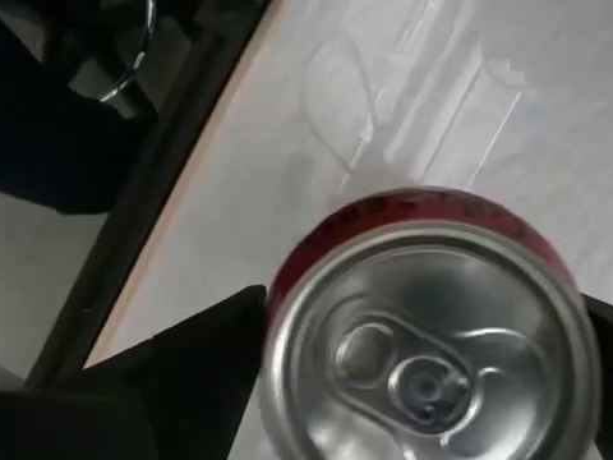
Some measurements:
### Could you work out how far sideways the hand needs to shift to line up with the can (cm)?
0.2 centimetres to the right, more or less.

